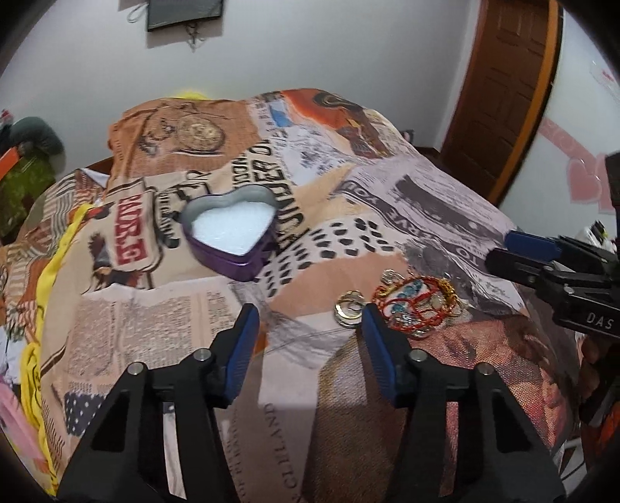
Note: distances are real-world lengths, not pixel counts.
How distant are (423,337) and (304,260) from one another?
4.04 inches

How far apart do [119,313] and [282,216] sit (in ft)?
0.654

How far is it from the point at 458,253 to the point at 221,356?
213 mm

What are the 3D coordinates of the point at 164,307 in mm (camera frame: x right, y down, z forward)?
(-125, 49, 172)

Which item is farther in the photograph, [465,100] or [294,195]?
[465,100]

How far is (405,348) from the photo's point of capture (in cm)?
8.1

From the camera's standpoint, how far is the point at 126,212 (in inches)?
8.90

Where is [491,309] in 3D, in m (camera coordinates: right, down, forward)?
(0.137, 0.045, 0.137)

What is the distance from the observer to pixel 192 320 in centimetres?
16.9

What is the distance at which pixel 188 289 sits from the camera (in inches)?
7.54

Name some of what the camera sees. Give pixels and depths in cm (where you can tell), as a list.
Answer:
- wooden door [500, 89]
- bed [445, 216]: 26.7 cm
- yellow cloth [30, 373]
- purple heart-shaped tin [230, 234]: 21.0 cm
- gold ring [350, 309]

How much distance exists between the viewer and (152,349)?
0.140 m

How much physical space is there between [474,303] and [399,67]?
1807mm

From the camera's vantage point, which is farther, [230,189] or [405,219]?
[230,189]

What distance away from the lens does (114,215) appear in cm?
21.9

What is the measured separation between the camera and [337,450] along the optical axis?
8.0cm

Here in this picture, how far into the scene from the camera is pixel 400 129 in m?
1.691

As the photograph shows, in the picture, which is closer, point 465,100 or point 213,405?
point 213,405
